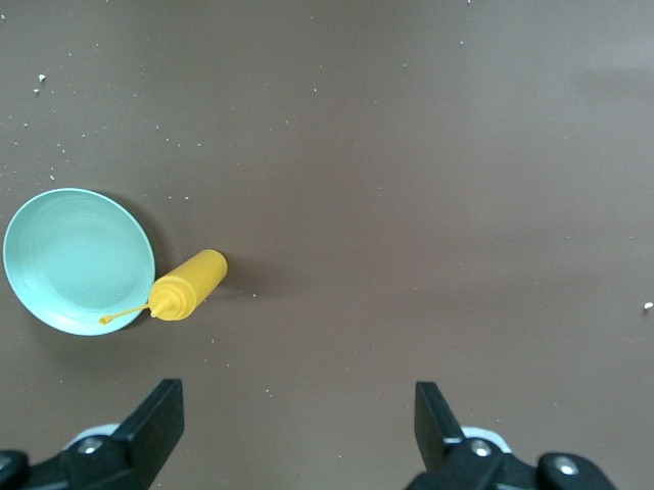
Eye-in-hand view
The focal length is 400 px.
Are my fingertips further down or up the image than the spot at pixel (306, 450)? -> Up
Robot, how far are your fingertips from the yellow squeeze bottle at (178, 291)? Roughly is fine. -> Around 27 cm
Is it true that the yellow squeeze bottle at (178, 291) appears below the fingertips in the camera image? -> No
